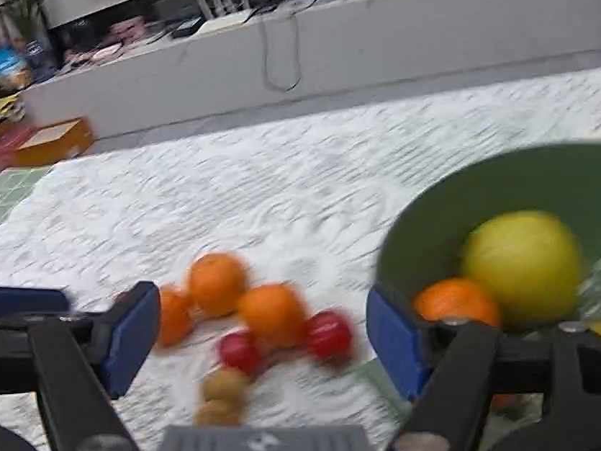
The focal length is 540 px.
The true width of the small red tomato at (327, 332) is 28 mm.
The small red tomato at (327, 332) lies at roughly 304 mm from the camera.
